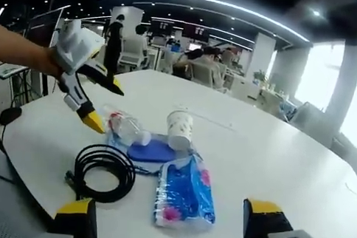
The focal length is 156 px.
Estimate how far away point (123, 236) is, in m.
0.19
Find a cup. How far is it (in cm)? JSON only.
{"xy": [179, 130], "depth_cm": 35.6}
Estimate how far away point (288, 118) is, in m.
1.85
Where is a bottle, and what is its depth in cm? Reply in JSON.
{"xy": [124, 126], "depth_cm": 35.3}
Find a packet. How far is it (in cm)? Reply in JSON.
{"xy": [184, 190], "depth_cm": 26.3}
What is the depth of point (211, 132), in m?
0.52
